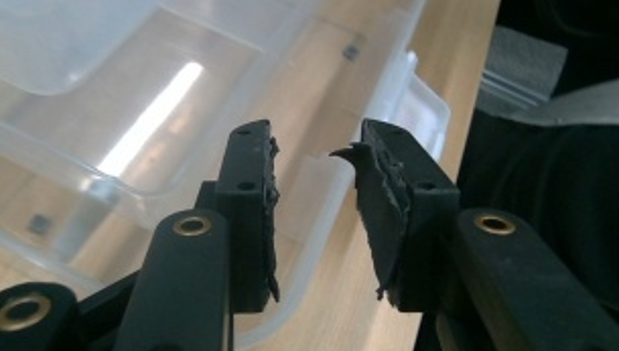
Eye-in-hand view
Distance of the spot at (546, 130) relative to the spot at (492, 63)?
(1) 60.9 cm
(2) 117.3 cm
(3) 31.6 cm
2
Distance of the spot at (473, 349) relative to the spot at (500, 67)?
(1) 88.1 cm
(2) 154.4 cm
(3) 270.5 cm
2
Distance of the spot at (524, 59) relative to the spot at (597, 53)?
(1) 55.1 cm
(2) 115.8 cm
2
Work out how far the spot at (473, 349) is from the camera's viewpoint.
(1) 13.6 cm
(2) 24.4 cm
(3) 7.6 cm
3
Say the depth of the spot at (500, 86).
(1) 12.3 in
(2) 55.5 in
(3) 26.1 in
2
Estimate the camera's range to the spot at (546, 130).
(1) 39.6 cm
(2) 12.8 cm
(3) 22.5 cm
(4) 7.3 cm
1
